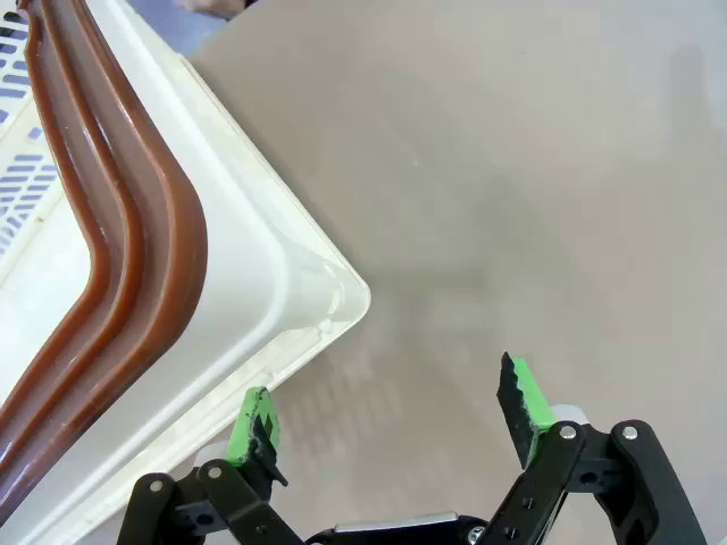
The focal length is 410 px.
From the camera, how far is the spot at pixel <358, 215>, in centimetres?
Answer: 25.3
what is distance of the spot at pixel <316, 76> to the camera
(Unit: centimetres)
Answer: 26.5
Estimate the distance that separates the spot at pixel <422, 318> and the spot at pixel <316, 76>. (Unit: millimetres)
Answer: 181
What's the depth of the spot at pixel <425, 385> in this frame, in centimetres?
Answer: 23.8
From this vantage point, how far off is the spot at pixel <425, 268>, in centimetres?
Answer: 24.4
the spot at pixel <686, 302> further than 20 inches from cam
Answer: No.
